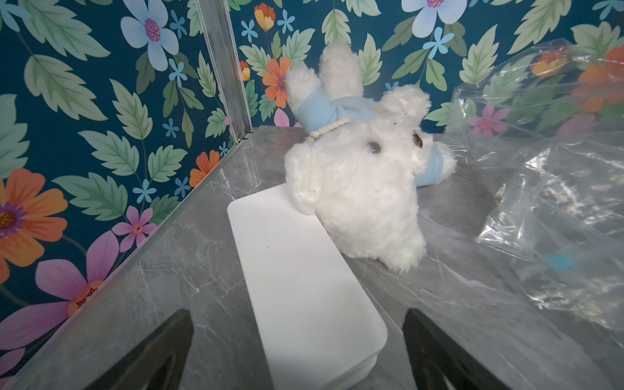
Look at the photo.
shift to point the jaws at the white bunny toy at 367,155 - right by 2 inches / up by 1 inch
